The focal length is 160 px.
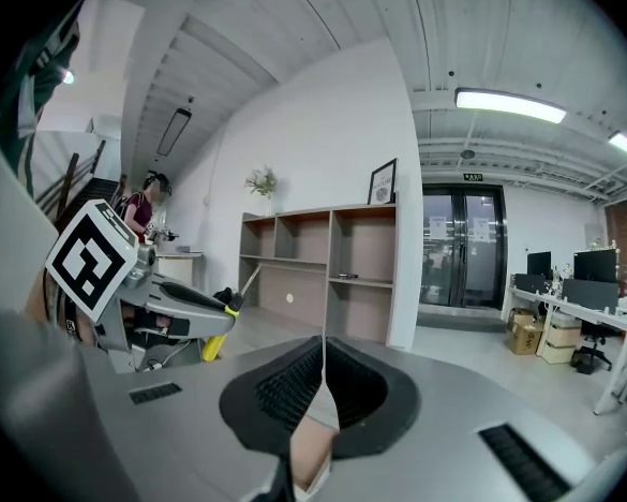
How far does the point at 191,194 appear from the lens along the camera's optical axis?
206.9 centimetres

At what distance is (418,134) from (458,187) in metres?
1.531

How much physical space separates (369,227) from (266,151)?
101.5 cm

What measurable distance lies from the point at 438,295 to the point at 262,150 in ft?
11.553

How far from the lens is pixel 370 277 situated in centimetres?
67.3

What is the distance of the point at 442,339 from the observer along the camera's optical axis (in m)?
1.835

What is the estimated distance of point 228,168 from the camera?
144.4 centimetres

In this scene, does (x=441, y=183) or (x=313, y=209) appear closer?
(x=313, y=209)

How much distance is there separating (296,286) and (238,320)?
36.8cm

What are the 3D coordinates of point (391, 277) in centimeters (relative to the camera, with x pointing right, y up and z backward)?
(32.4, -10.9, -62.0)

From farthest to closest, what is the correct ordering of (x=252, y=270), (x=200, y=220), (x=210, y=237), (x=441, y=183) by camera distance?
(x=441, y=183)
(x=200, y=220)
(x=210, y=237)
(x=252, y=270)

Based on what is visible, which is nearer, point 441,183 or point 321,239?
point 321,239

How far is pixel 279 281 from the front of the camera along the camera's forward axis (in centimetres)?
96.7

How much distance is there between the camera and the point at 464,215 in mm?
2311

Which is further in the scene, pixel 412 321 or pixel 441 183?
pixel 441 183

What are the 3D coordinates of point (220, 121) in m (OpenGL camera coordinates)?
(-1.375, 1.867, -1.822)

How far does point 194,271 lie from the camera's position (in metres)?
1.748

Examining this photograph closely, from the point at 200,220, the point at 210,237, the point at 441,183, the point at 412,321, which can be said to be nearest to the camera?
the point at 412,321

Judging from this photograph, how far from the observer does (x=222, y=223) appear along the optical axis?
1.399 meters

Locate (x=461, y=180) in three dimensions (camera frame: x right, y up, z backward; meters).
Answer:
(2.760, 1.352, -2.217)

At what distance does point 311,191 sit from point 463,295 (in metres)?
3.346

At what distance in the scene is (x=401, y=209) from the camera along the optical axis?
619 mm

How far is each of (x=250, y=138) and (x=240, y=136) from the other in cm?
23.9
